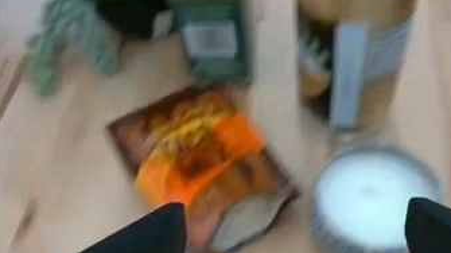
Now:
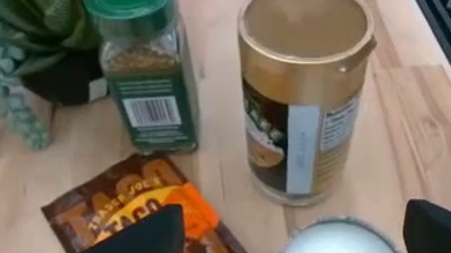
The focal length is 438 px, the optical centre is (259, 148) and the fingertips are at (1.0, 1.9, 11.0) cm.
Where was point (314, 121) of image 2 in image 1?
[361, 45]
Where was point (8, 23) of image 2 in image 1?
out of view
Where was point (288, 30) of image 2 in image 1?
out of view
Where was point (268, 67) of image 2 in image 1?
out of view
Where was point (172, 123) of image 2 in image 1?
[229, 51]
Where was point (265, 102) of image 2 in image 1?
[315, 23]
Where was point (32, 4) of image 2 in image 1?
out of view
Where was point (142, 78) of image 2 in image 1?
[203, 4]
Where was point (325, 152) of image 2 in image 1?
[370, 81]
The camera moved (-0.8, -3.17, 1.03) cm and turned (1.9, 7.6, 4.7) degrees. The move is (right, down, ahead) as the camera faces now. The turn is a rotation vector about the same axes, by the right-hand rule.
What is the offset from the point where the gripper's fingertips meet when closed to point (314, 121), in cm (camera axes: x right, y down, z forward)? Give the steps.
Same point in image 1: (361, 45)
Lens distortion: small
Corrected for the turn = (361, 45) rotated by (-1.9, -7.6, -4.7) degrees = (293, 57)
Parallax in y = 57 − 121 = -64 px
Pixels from centre = 57 − 148 = -91 px
Depth = (focal length × move down − pixels from centre × move ahead) ÷ parallax = (438 × (-3.17) − (-91) × 1.03) ÷ (-64) = (-1388.46 − (-93.73)) ÷ (-64) = -1294.73 ÷ (-64) = 20.2 cm
Right of the camera = (x − centre x) × depth ÷ focal length = (314 − 259) × 20.2 ÷ 438 = 2.5 cm
Down from the camera = (y − centre y) × depth ÷ focal length = (121 − 148) × 20.2 ÷ 438 = -1.2 cm
Offset = (right, down, depth) − fingertips = (2.5, -1.2, 20.2) − (1.0, 1.9, 11.0) = (1.5, -3.1, 9.2) cm
Is that point where the fingertips would close? no
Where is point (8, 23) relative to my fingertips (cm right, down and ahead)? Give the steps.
Same point in image 1: out of view, so can't triangulate
Depth ≈ 24.5 cm
Right of the camera ≈ -14.2 cm
Down from the camera ≈ -7.1 cm
Offset = (right, down, depth) − fingertips = (-14.2, -7.1, 24.5) − (1.0, 1.9, 11.0) = (-15.2, -9.0, 13.5) cm
Is that point where the fingertips would close? no
